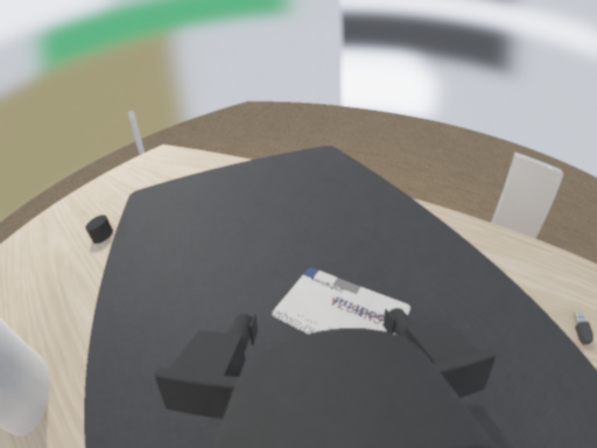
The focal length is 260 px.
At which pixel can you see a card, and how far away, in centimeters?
(332, 305), 17.6 centimeters

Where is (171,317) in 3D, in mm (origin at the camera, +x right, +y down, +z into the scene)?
(-95, 71, 170)

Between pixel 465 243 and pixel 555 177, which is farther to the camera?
pixel 555 177

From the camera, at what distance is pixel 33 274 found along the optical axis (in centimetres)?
20.0

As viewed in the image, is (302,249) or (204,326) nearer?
(204,326)

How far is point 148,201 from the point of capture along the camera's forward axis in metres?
0.320

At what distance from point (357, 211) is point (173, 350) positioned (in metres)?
0.217

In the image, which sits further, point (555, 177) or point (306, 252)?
point (555, 177)

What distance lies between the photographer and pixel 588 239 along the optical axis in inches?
44.83

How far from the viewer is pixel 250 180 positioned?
1.133ft

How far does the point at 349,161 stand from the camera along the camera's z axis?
38.2 cm

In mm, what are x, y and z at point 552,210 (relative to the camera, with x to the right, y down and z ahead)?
(2232, -118, 1487)

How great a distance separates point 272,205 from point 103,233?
0.211 meters

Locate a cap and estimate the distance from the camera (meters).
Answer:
(99, 229), 0.242 meters

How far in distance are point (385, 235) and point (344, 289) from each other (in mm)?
80

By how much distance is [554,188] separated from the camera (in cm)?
87.9

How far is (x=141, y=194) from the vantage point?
0.340 meters

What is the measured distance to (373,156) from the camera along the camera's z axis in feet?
7.624

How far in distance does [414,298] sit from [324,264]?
0.078m
